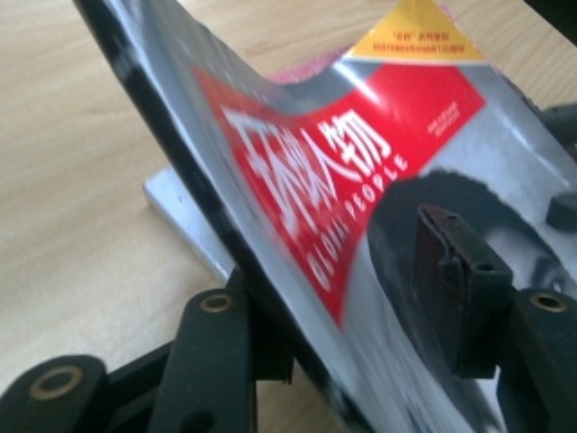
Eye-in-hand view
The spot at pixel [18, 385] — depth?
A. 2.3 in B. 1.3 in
A. 2.3 in

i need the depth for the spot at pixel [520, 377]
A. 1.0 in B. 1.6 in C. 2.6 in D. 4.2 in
C. 2.6 in

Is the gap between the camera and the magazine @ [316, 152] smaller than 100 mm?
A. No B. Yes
A. No

